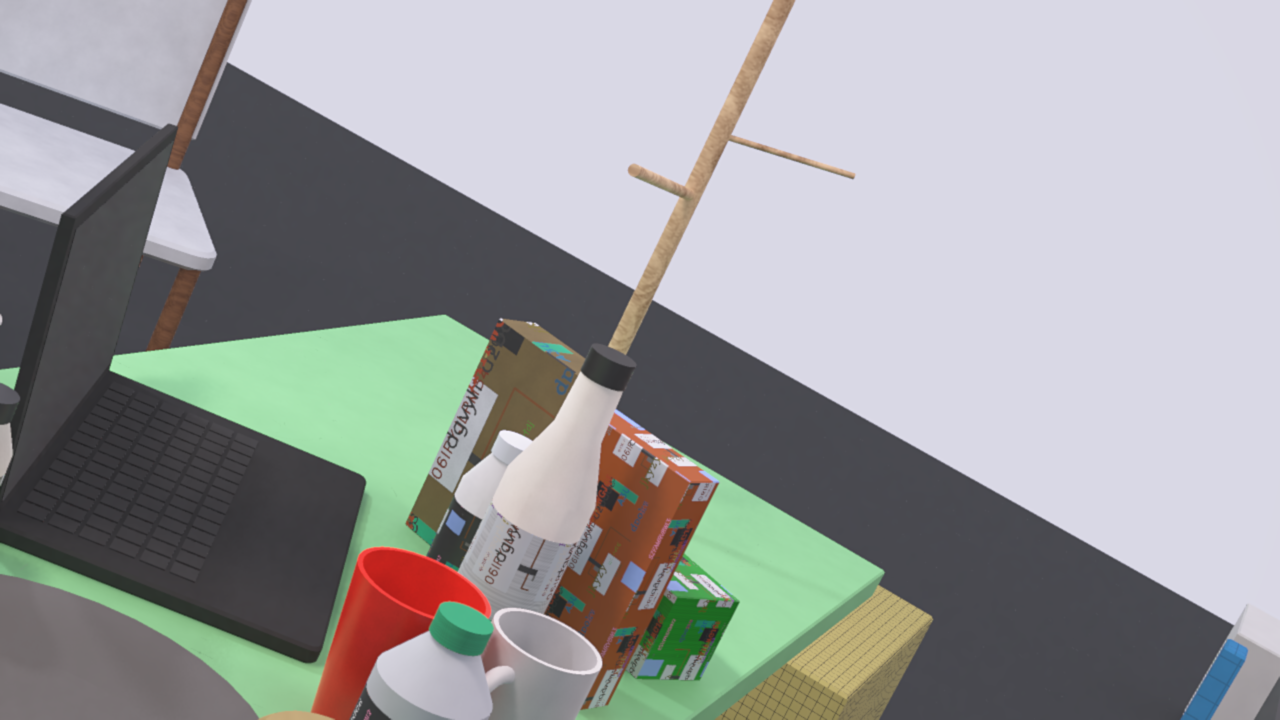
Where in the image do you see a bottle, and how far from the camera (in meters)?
(548, 494), 1.171 meters

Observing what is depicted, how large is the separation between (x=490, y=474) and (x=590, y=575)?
3.77 inches

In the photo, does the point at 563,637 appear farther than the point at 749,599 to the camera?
No

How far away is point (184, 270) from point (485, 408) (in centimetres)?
136.0

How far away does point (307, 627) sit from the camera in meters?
1.166

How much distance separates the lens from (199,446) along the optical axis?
1.350 m

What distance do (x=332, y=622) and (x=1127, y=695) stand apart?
3.371 metres

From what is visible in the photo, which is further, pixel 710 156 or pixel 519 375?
pixel 710 156

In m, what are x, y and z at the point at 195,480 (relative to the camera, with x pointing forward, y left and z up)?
(1.291, 0.297, -0.080)

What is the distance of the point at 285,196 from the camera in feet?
16.555

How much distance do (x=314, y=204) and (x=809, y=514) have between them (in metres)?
1.595

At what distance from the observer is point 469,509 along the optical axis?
50.31 inches

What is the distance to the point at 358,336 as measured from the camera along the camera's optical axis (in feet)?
5.883

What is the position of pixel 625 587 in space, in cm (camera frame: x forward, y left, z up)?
(123.7, 0.9, -14.6)

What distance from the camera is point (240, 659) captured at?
44.01 inches

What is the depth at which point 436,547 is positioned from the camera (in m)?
1.294

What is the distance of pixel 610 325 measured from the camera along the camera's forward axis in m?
5.326

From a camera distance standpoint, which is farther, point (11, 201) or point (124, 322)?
point (124, 322)
